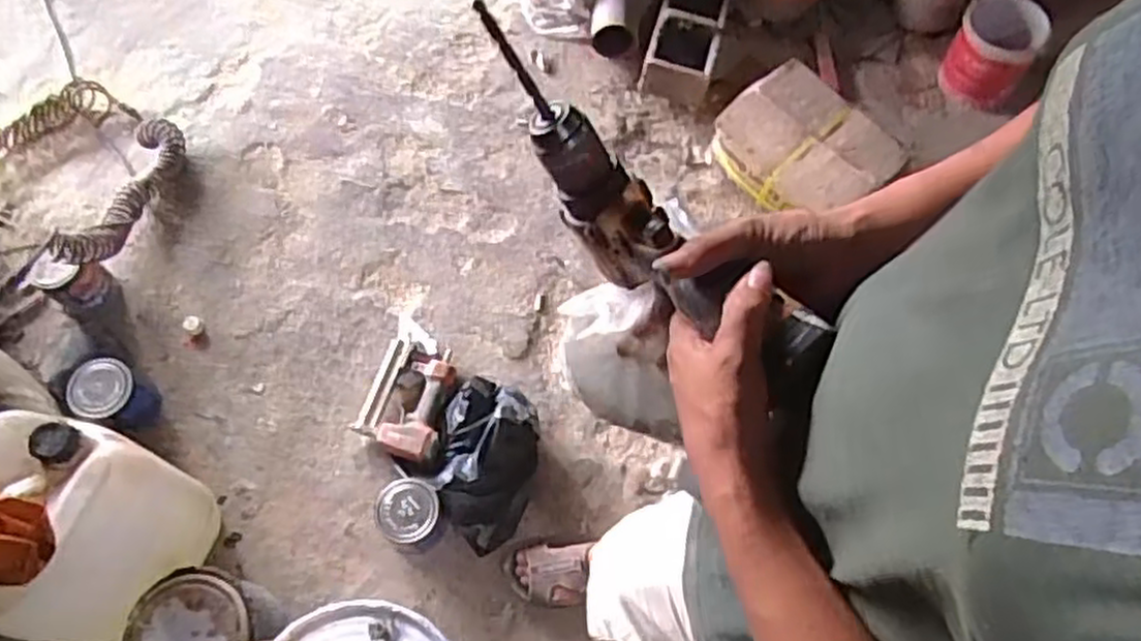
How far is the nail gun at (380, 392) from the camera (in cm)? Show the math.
Opposite edges: (422, 326), (371, 439)
Physical size: about 24.2 cm
Size in pixels = sqrt((422 - 371)^2 + (439 - 326)^2) = 124 px
Focal length: about 770 px
Depth = focal length * physical size / size in pixels = 770 * 24.2 / 124 = 150.3 cm
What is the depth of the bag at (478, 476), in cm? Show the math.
Opposite edges: (506, 385), (477, 554)
Physical size: about 32.0 cm
Size in pixels = sqrt((506 - 477)^2 + (554 - 385)^2) = 171 px
Depth = focal length * physical size / size in pixels = 770 * 32.0 / 171 = 144.1 cm
